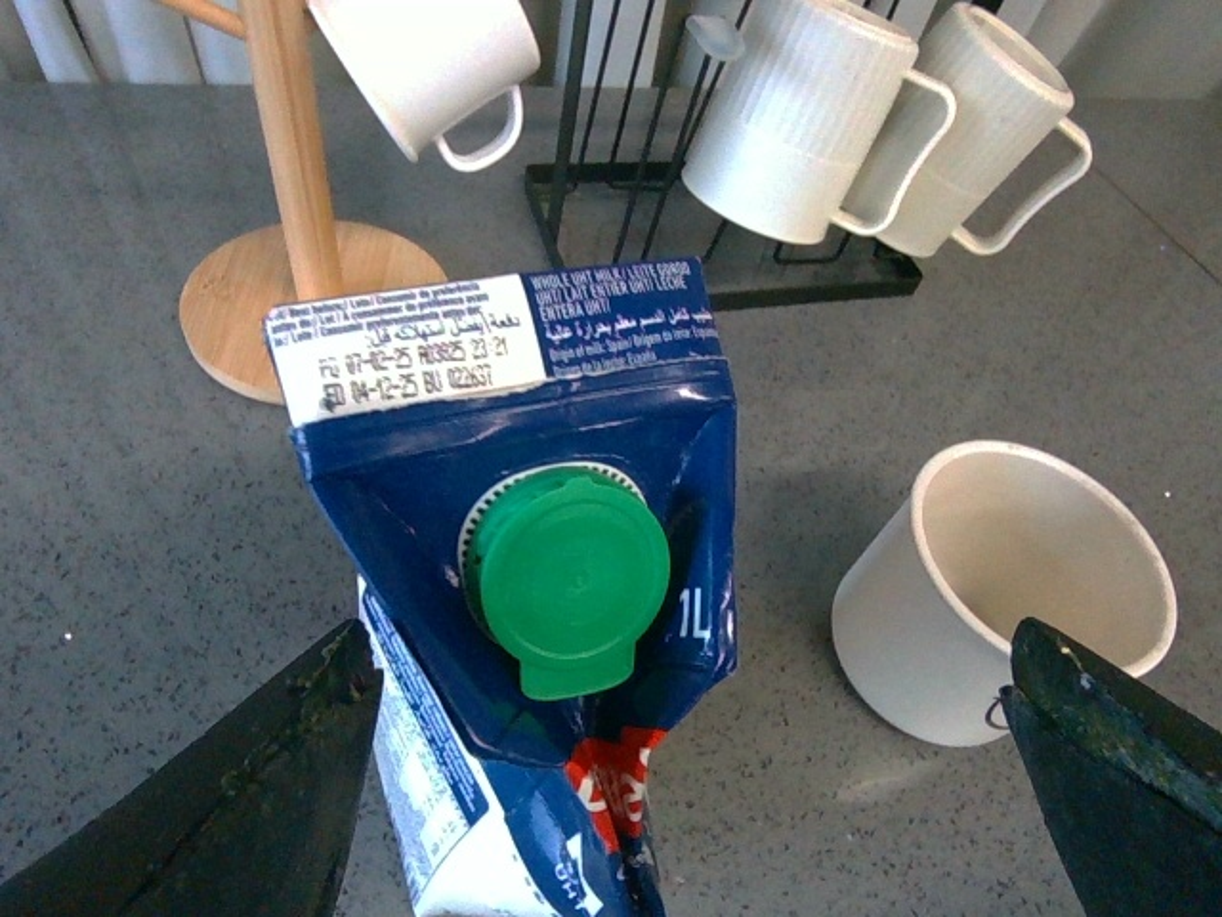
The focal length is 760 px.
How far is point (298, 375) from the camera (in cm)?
10.8
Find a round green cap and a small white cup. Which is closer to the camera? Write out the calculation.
Round green cap: at (566, 568), depth ~ 11.4 cm
Small white cup: at (1003, 535), depth ~ 31.7 cm
Depths: 11.4 < 31.7
Answer: round green cap
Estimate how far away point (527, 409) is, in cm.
11.4
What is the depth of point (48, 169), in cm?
41.9
